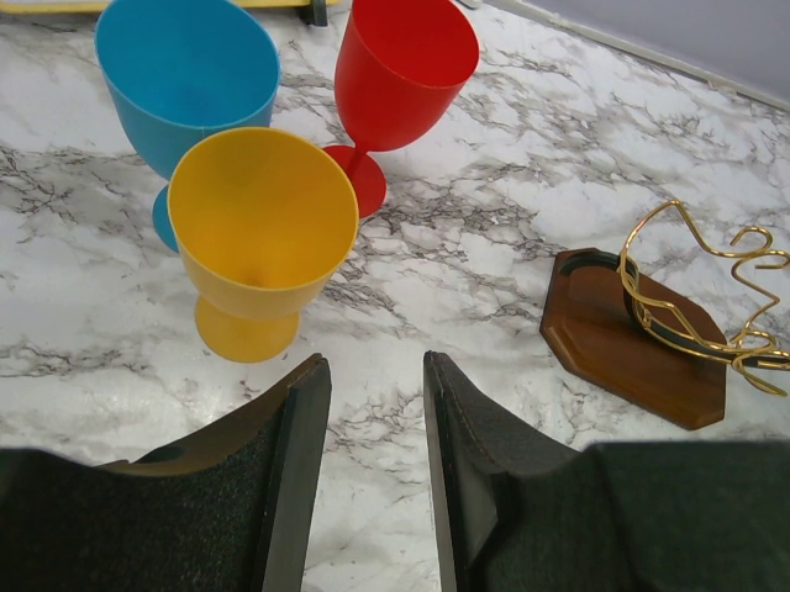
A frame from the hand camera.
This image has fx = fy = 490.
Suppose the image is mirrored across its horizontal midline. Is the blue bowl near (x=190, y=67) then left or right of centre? Left
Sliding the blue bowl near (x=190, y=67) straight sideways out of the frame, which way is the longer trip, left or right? Right
